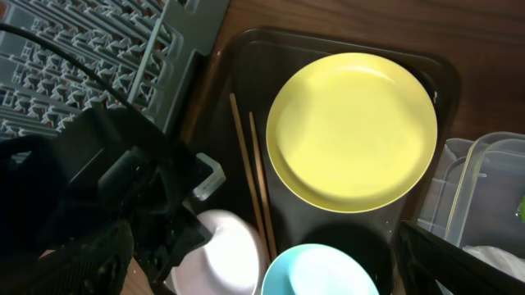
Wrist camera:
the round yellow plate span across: 18.5 cm
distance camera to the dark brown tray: 37.8 cm
